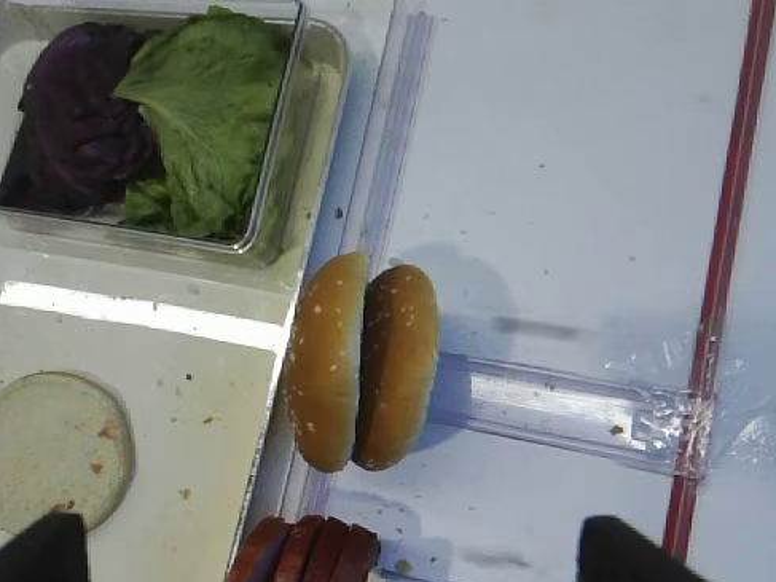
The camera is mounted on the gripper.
Q: If you reflected this image in a mirror held along its side edge, would the reflection show the lettuce near (204, 80) to the left or right of the bun near (402, 314)?
A. left B. right
A: B
Q: If the photo is rotated 90 degrees clockwise, which ends up farther left: the bun near (402, 314) or the lettuce near (204, 80)?
A. the bun B. the lettuce
A: A
Q: If the image were rotated 180 degrees, which side of the lettuce near (204, 80) would the bun near (402, 314) be on, right or left?
A. right B. left
A: B
Q: If y grows downward from the top of the photo, does the lettuce near (204, 80) have a bigger y than the bun near (402, 314)?
A. yes B. no
A: B
